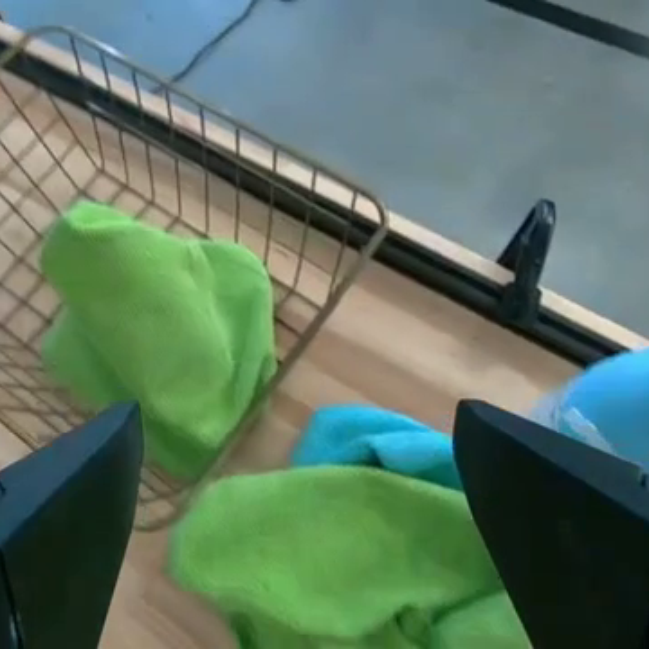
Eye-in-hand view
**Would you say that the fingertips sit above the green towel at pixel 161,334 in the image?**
no

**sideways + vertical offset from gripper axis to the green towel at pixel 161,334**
left: 2.5 inches and down: 2.7 inches

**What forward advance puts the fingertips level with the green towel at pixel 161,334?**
~8.8 inches

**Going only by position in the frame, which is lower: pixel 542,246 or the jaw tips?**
the jaw tips

